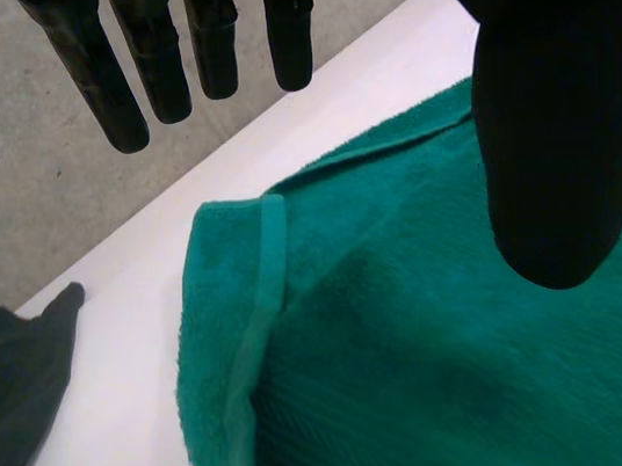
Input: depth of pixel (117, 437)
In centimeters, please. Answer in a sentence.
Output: Measured from the camera, pixel (117, 437) is 24.8cm away.
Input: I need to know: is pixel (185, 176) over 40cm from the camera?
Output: Yes
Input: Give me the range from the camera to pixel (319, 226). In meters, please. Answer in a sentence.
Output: Pixel (319, 226) is at a depth of 0.290m.
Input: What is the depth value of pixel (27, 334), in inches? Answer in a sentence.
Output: Along the camera's viewing axis, pixel (27, 334) is 15.4in out.
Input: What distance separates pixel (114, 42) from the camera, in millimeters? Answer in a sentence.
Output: Measured from the camera, pixel (114, 42) is 557mm away.
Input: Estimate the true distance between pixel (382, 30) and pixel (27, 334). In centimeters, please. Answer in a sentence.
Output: The straight-line distance between pixel (382, 30) and pixel (27, 334) is 62.0cm.
